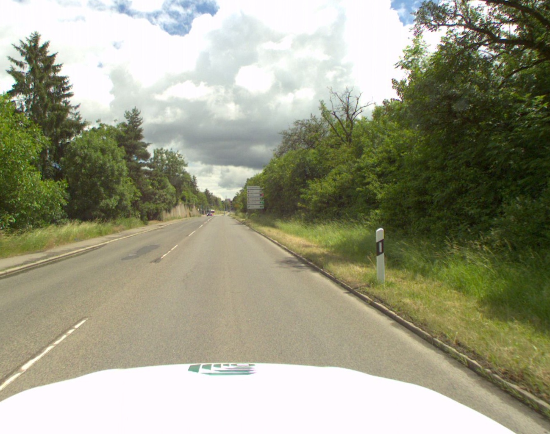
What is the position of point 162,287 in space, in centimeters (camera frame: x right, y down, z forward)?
(-228, 139, 794)

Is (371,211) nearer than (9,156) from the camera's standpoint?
No

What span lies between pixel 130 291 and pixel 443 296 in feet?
17.7

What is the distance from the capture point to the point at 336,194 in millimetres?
26397

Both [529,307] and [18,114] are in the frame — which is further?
[18,114]

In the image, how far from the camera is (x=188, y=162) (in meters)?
74.4

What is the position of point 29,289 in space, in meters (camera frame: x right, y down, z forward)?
(-5.22, 1.53, 8.08)

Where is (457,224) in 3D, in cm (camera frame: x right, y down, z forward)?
(474, 19, 1183)

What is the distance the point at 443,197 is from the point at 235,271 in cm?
647

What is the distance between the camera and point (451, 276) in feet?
29.1

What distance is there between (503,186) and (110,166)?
87.3 feet

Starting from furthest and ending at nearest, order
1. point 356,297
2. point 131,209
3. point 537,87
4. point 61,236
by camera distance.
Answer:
1. point 131,209
2. point 61,236
3. point 537,87
4. point 356,297

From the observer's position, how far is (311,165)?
3357cm

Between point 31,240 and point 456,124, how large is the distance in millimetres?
17249

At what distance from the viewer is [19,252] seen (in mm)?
15722

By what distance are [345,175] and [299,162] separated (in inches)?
371

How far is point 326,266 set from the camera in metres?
10.2

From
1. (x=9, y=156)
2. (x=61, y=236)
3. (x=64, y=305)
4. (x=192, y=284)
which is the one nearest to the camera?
(x=64, y=305)

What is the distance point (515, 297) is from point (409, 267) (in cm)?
345

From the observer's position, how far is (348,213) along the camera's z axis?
2341cm

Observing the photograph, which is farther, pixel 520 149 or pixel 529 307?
pixel 520 149

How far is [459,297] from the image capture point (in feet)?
24.4

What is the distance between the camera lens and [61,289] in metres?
8.02
